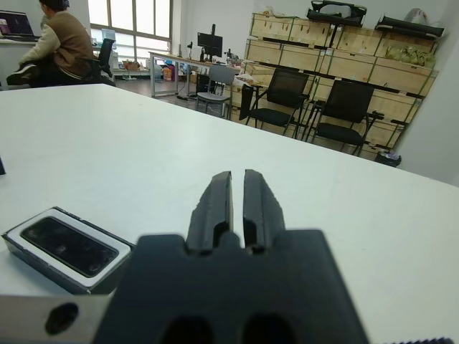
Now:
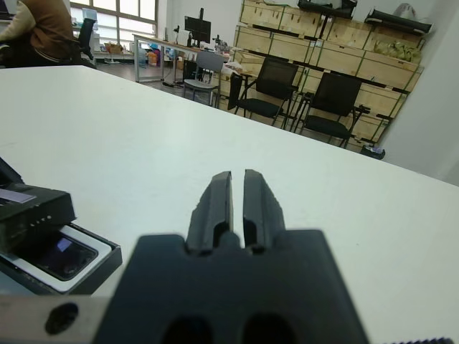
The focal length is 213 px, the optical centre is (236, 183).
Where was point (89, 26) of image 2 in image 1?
[108, 45]
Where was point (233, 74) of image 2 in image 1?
[244, 85]
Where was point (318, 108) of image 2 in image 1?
[330, 115]
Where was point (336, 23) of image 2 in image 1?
[346, 31]
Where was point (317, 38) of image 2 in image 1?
[327, 47]
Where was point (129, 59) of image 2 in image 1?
[145, 75]
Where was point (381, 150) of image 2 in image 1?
[397, 156]
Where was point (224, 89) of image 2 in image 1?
[235, 100]
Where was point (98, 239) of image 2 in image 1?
[119, 239]
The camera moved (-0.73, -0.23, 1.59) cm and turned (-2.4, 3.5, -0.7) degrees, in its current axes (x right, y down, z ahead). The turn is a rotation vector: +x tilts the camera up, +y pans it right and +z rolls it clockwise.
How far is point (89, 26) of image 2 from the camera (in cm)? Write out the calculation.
Match in image 1: (108, 45)
Lens distortion: too large to triangulate
Estimated depth ≈ 223.9 cm
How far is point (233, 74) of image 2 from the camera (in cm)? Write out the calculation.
Match in image 1: (244, 85)
Lens distortion: small
Corrected for the turn = (244, 85) rotated by (2.4, -3.5, 0.7) degrees = (232, 74)
Parallax in x = 232 - 233 = -1 px, too small to triangulate
Estimated depth ≈ 255.0 cm
